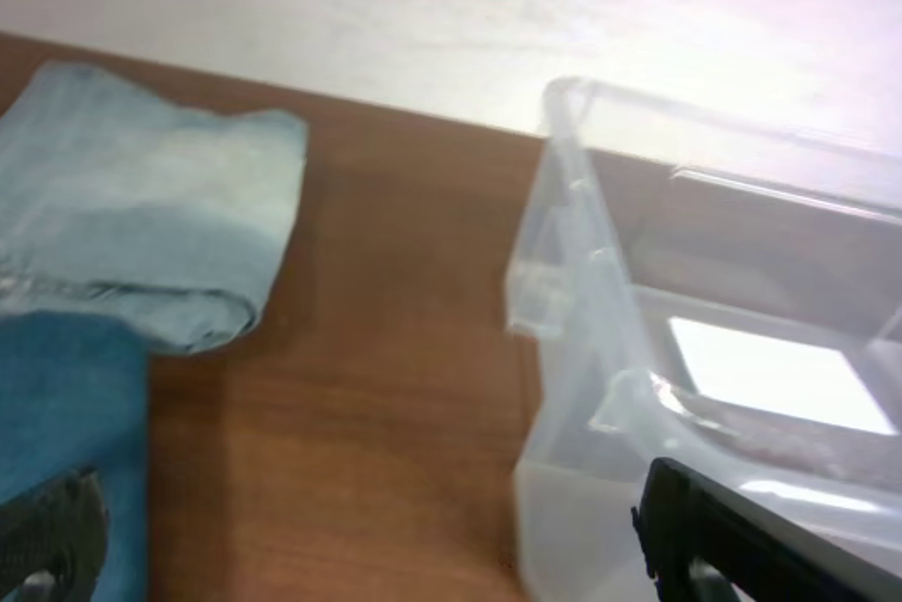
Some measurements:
How far forward is the cloth near (113,212), measured from the fingertips along where the gripper points? In millimeters, please. Just the number.
220
How far am I from the container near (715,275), measured at the fingertips? In millimeters, please. Just the number.
393
My fingers vs the cloth near (113,212): how far apart, left to right? In millimeters, please. Just the number. Positive means right.
-146
